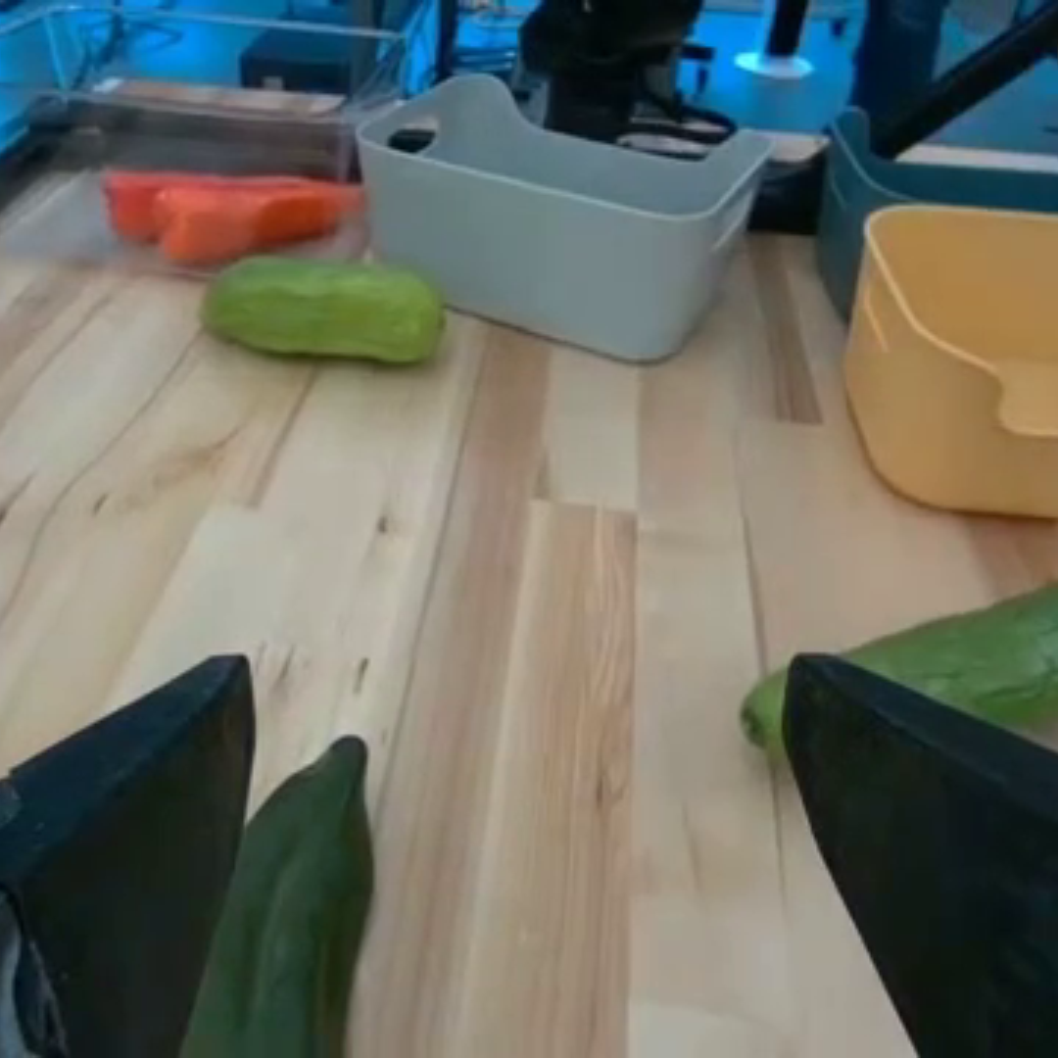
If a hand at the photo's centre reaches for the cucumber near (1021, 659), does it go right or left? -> right
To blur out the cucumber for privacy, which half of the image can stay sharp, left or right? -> left
